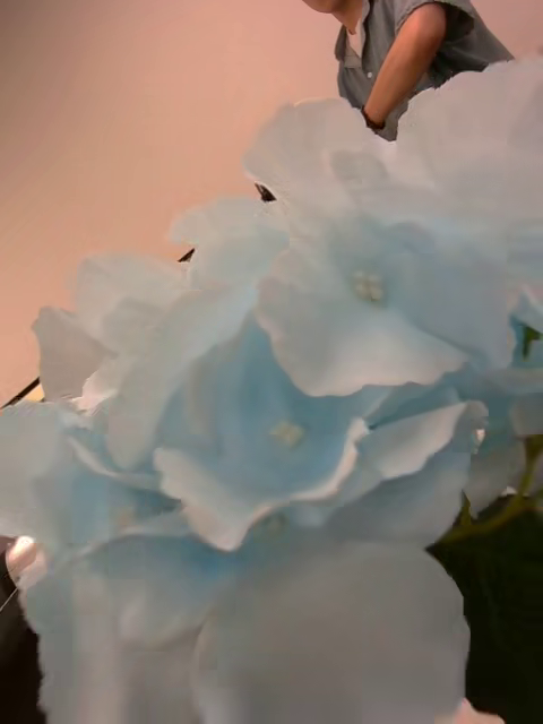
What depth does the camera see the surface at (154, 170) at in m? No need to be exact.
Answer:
1.9 meters
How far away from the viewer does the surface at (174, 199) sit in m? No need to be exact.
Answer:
1.9 meters
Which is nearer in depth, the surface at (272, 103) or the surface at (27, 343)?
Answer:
the surface at (272, 103)
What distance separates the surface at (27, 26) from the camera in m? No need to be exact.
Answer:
1.9 meters
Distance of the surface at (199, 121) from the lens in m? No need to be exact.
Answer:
1.8 meters
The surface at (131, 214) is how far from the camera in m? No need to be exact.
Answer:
1.9 meters
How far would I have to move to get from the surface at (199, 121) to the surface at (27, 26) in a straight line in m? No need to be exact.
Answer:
0.9 meters
